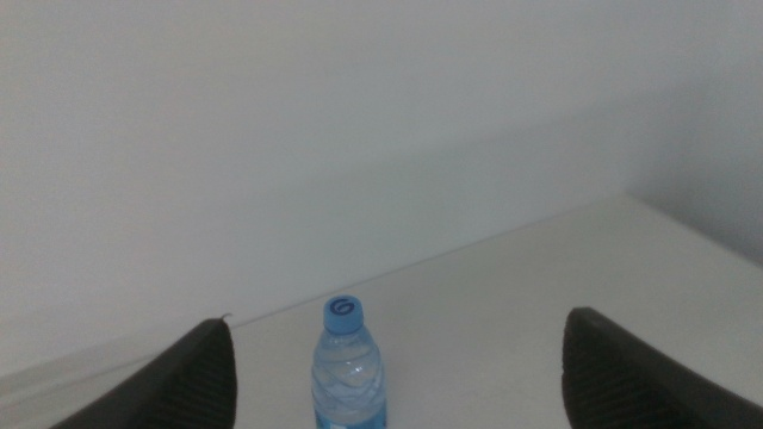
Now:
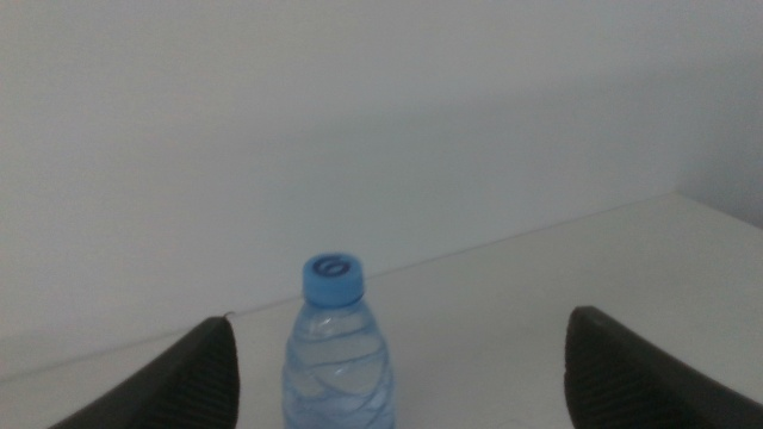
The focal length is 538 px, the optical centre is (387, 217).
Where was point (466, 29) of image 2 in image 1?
[440, 93]
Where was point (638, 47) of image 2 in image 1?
[586, 86]
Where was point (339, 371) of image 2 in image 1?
[349, 371]
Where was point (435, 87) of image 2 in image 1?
[417, 137]
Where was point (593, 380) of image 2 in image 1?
on the gripper
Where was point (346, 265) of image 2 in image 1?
[351, 305]
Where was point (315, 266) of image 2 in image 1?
[331, 307]
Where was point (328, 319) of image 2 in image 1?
[341, 339]
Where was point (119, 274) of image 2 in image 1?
[186, 292]
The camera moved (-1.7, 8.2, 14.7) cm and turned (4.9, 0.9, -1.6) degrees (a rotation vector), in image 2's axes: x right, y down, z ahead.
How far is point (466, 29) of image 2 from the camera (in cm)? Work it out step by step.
Match in image 1: (440, 93)
Lens distortion: small
Corrected for the turn = (440, 93) rotated by (-4.9, -0.9, 1.6) degrees = (433, 142)
Shift in y = 142 − 29 = 113 px
Pixels from centre = 142 − 217 = -75 px
Depth = (focal length × move down − pixels from centre × move ahead) / shift = (538 × 8.2 − (-75) × 14.7) / 113 = (4411.6 − (-1102.5)) / 113 = 5514.1 / 113 = 48.8 cm
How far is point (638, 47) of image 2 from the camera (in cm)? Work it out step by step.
Match in image 1: (586, 86)
Lens distortion: small
Corrected for the turn = (586, 86) rotated by (-4.9, -0.9, 1.6) degrees = (576, 140)
Shift in y = 140 − 47 = 93 px
Pixels from centre = 140 − 217 = -77 px
Depth = (focal length × move down − pixels from centre × move ahead) / shift = (538 × 8.2 − (-77) × 14.7) / 93 = (4411.6 − (-1131.9)) / 93 = 5543.5 / 93 = 59.6 cm
